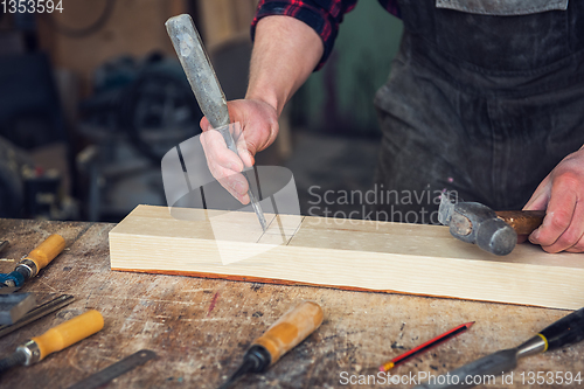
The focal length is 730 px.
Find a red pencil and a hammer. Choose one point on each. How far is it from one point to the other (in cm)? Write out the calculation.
Red pencil: pixel (425, 346), depth ≈ 77.6 cm
Hammer: pixel (487, 224), depth ≈ 80.4 cm
Offset in the image plane ≈ 14.8 cm
Depth offset = 80.4 - 77.6 = 2.8 cm
Straight-line distance = √(offset in the image plane² + depth offset²) = √(14.8² + 2.8²) = 15.1 cm
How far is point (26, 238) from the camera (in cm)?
102.1
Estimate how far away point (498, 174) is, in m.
1.128
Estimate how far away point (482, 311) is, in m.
0.852
